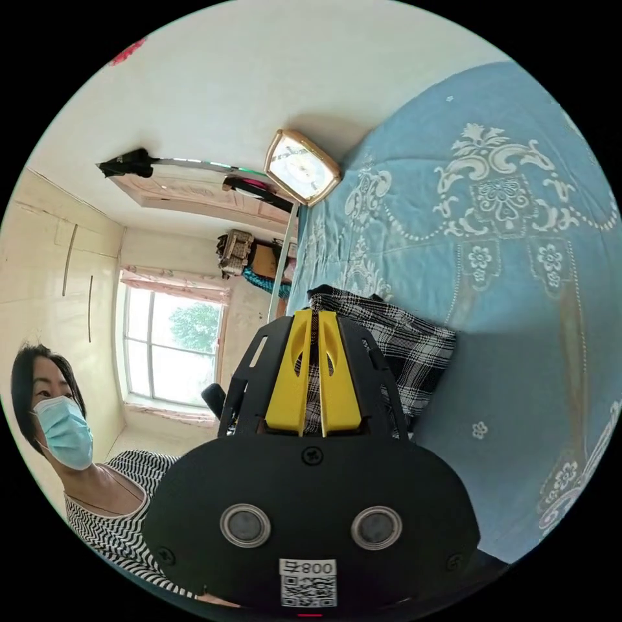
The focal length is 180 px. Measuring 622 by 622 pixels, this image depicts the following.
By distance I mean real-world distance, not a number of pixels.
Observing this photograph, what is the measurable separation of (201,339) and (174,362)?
92.9 centimetres

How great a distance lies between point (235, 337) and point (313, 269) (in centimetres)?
326.2

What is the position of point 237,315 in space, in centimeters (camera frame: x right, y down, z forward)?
(-158.6, -4.9, 363.0)

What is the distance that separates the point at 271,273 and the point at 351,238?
2494 mm

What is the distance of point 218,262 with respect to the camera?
127.23 inches

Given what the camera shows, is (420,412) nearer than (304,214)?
Yes

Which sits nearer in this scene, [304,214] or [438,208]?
[438,208]

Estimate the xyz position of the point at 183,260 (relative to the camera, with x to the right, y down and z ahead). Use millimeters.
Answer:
(-2572, -1139, 2976)

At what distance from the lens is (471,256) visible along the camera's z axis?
0.250 metres

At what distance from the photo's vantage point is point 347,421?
61 millimetres

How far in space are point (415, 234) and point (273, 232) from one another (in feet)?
7.990

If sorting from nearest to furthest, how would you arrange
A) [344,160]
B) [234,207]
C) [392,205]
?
[392,205] < [344,160] < [234,207]

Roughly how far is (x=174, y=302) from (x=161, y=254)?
1.046 meters

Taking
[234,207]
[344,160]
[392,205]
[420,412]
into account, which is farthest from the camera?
[234,207]

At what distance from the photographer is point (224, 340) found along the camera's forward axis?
3604 mm

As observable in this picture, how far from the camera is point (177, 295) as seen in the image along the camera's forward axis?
9.913 ft

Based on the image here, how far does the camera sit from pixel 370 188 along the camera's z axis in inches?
22.34

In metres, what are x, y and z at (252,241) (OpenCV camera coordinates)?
(-0.930, -1.159, 2.566)

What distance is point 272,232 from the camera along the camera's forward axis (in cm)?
245.6

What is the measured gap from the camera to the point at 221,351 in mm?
3609

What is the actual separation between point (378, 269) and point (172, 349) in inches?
175.75

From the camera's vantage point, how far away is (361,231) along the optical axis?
60.4 centimetres

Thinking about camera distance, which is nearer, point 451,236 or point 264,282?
point 451,236
